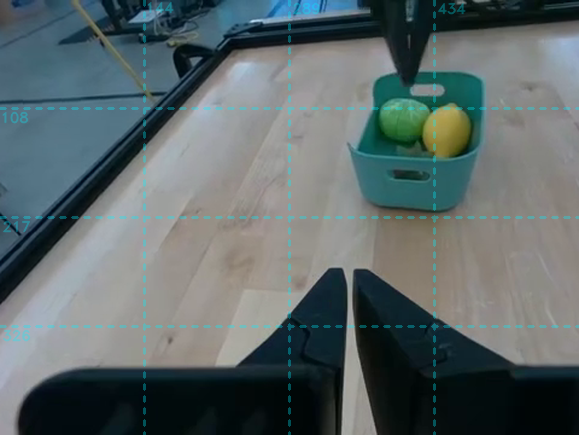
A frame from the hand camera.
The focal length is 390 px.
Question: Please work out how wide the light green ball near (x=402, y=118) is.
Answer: 4.6 cm

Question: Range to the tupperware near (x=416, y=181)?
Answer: 30.5 cm

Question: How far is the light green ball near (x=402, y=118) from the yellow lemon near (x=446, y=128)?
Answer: 4.6 cm

